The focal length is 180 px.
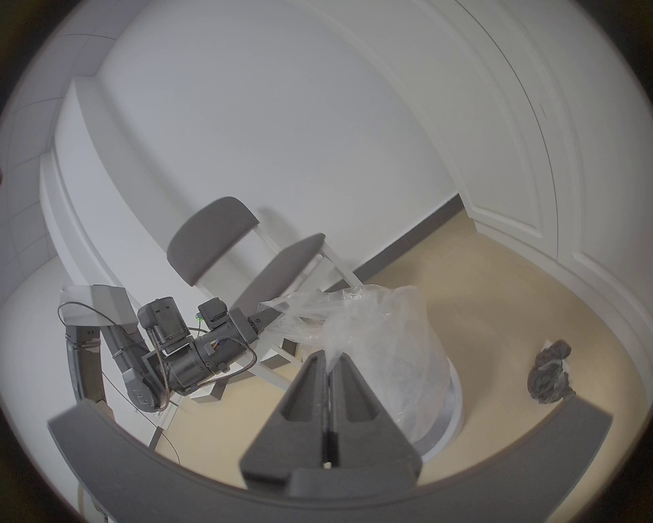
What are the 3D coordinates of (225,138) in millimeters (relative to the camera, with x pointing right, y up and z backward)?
(-453, 562, -631)

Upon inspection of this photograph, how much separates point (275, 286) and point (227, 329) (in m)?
0.178

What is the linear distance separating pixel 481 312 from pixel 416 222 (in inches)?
20.87

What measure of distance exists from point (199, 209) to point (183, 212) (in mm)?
108

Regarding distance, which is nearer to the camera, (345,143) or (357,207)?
(345,143)

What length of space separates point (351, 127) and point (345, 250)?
1.859 feet

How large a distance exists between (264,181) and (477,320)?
954mm

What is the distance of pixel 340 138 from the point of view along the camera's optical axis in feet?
2.109

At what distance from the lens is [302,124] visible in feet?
2.017

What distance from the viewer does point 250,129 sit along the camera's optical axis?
61.9 centimetres

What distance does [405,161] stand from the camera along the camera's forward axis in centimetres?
67.3

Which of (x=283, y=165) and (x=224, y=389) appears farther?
(x=224, y=389)

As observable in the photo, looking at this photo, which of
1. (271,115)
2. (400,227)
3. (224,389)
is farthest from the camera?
(224,389)

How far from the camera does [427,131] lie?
427mm

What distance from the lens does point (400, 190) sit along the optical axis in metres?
0.735

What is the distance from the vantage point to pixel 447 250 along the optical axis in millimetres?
674

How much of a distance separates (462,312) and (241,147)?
106.4 centimetres

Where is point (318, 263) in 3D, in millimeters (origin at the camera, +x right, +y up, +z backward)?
(-18, -3, -444)

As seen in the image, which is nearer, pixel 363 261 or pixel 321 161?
pixel 321 161

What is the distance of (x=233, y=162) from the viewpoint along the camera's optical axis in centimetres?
68.7

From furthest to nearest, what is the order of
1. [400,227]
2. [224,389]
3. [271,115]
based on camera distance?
[224,389], [400,227], [271,115]

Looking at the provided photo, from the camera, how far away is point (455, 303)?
48.7cm

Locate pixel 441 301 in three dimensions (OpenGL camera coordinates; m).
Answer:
(0.403, -0.137, -0.534)
